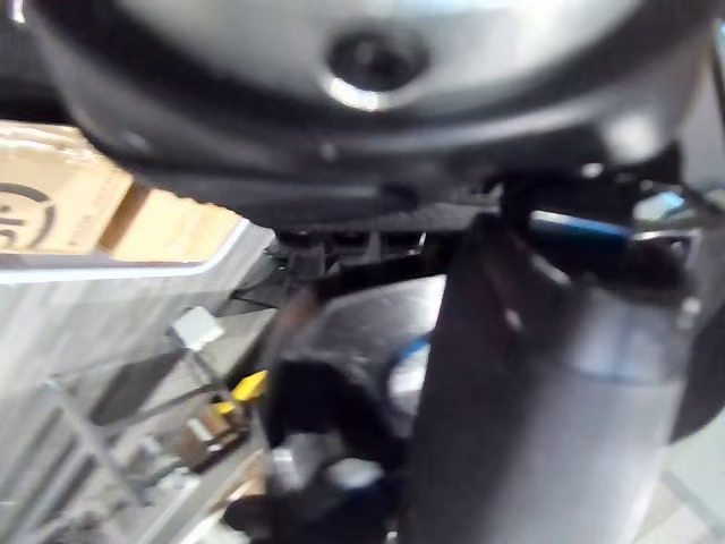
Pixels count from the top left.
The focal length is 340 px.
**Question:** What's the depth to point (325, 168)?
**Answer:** 1.8 inches

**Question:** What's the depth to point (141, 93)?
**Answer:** 1.6 inches

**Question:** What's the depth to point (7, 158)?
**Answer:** 11.3 inches

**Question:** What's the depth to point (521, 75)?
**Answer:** 1.5 inches

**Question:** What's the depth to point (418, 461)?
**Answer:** 2.7 inches

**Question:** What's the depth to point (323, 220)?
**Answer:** 2.5 inches

